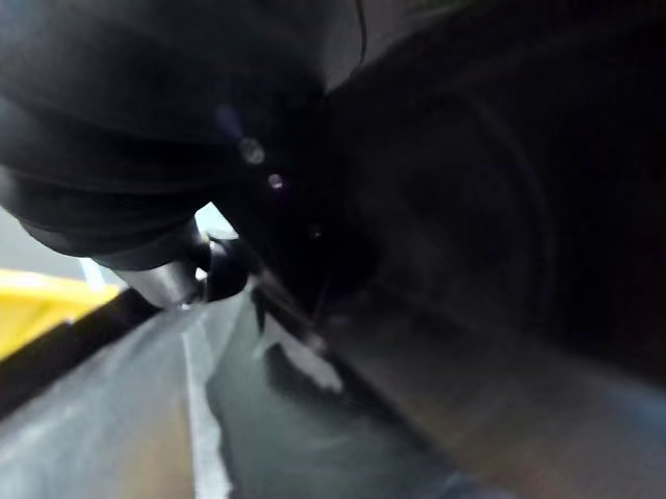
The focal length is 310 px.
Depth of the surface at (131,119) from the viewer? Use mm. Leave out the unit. 76
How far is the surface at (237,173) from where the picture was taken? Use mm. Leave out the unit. 89
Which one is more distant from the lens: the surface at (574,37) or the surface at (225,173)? surface at (574,37)
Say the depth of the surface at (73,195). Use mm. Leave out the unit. 64
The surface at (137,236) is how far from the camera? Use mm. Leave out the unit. 82
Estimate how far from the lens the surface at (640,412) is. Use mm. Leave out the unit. 103
